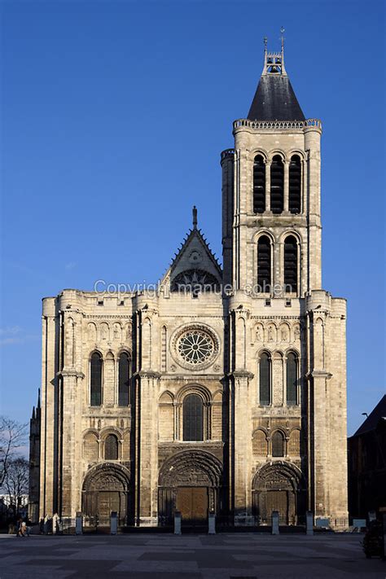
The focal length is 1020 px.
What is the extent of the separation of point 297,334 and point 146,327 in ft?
30.1

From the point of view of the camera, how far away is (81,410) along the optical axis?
60.0 meters

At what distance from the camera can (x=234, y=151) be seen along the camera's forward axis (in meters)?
66.5

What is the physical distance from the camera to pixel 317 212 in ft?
214

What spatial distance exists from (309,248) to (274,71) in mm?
14342

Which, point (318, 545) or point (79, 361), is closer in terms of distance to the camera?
point (318, 545)

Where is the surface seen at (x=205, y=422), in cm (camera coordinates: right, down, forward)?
(75, 793, 6072)

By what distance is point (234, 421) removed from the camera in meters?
59.3

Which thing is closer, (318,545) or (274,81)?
(318,545)

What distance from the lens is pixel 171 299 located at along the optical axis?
62188 mm

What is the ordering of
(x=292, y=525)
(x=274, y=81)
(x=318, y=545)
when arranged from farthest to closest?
(x=274, y=81)
(x=292, y=525)
(x=318, y=545)

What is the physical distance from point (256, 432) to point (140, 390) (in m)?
7.36

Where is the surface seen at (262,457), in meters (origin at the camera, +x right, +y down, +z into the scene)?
(4.13, 9.94, 60.25)

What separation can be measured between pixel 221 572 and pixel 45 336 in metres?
38.1

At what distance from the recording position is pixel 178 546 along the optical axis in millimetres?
38000

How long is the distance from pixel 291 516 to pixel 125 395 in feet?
39.9

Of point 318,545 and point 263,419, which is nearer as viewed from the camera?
point 318,545

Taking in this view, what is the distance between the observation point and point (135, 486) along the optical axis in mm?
58906

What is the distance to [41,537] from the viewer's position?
2013 inches

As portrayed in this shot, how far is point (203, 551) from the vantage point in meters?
34.5

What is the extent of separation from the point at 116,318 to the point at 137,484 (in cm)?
1005

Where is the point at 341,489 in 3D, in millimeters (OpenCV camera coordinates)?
(8809, 11825, 60250)

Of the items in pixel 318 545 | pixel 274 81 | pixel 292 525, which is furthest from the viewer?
pixel 274 81
